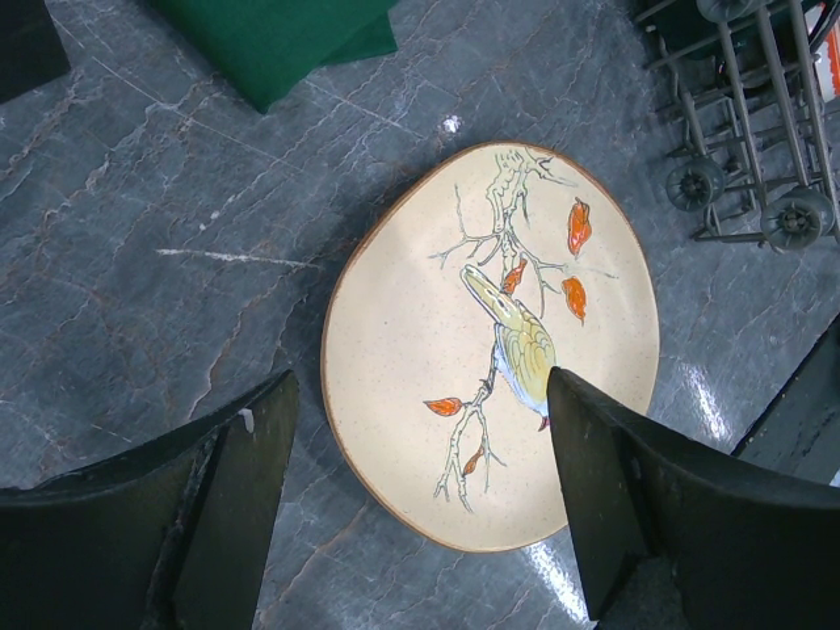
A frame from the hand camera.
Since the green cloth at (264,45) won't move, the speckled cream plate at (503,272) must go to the left in the image to meet it.
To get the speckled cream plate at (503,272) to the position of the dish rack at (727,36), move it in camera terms 4.7 inches right, 5.0 inches up and 0.0 inches forward.
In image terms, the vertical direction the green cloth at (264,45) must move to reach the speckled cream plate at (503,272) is down.
